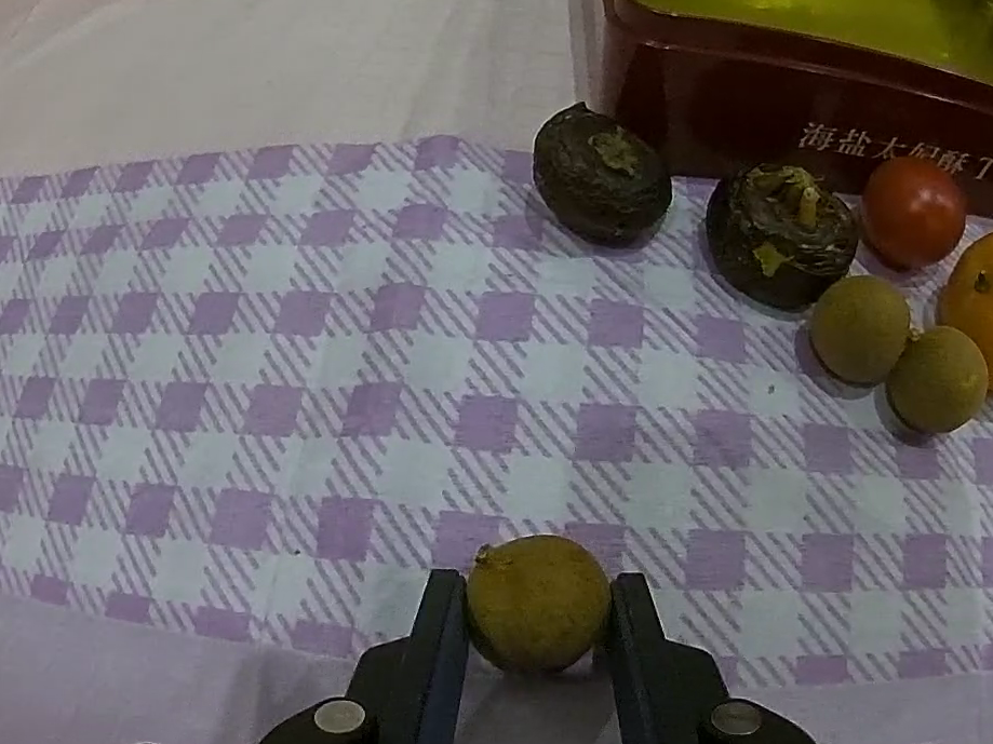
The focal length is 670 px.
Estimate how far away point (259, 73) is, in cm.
19.7
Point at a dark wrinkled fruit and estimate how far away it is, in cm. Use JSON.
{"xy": [599, 176], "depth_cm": 14.7}
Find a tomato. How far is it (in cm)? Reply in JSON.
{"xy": [911, 205], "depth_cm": 14.7}
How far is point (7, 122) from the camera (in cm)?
19.6
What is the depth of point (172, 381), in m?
0.147
